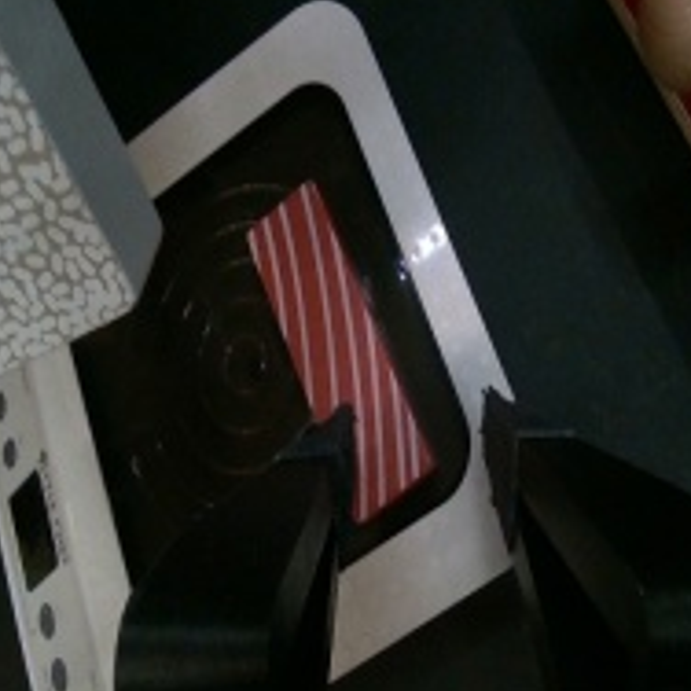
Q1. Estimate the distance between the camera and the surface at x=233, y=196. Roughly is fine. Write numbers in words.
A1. two hundred eight millimetres

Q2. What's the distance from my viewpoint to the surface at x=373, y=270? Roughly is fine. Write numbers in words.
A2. one hundred eighty-nine millimetres

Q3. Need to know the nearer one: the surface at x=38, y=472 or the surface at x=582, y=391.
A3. the surface at x=582, y=391

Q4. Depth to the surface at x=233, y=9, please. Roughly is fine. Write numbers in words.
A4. two hundred thirty-seven millimetres

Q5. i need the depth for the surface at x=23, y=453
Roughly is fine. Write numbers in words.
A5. two hundred seventeen millimetres

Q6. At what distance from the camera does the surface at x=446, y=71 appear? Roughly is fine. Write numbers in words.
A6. two hundred nine millimetres

